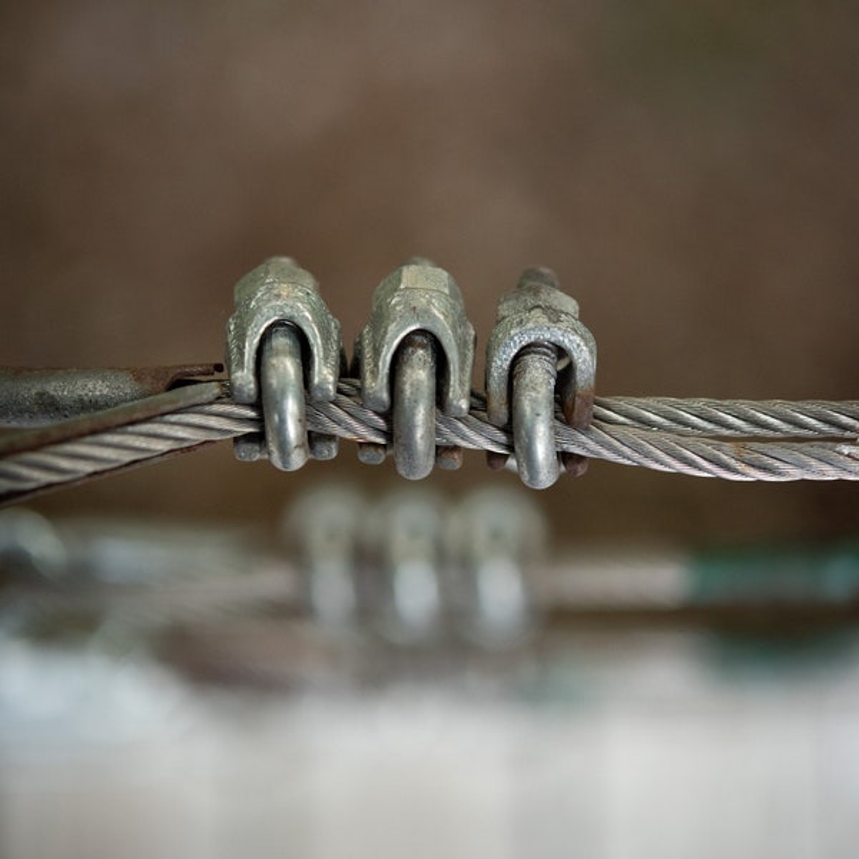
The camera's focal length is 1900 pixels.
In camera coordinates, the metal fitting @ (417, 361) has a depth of 50.1 centimeters.
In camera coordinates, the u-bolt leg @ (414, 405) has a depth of 50.0 centimeters.
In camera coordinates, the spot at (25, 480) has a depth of 49.4 centimeters.
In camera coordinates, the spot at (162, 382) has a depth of 52.0 centimeters.
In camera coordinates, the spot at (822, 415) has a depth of 51.4 centimeters.
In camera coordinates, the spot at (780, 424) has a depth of 51.4 centimeters.
